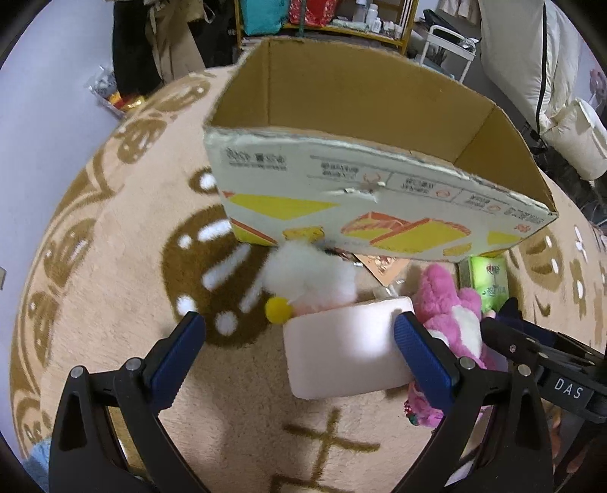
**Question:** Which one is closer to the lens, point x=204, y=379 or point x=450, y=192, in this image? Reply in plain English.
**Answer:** It's point x=450, y=192.

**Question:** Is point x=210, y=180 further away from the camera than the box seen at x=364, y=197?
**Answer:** yes

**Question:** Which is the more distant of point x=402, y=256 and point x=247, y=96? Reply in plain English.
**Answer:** Point x=402, y=256, by depth.

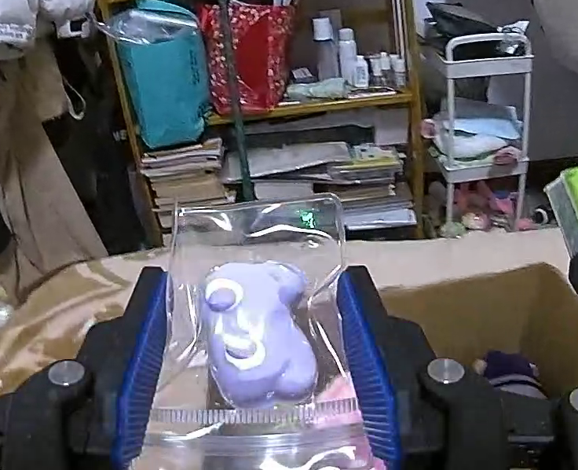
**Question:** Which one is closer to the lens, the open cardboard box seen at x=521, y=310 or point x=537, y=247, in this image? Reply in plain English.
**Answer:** It's the open cardboard box seen at x=521, y=310.

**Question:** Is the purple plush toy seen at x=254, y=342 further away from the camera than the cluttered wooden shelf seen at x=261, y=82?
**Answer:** no

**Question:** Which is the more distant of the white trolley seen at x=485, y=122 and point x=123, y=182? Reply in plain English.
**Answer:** Point x=123, y=182, by depth.

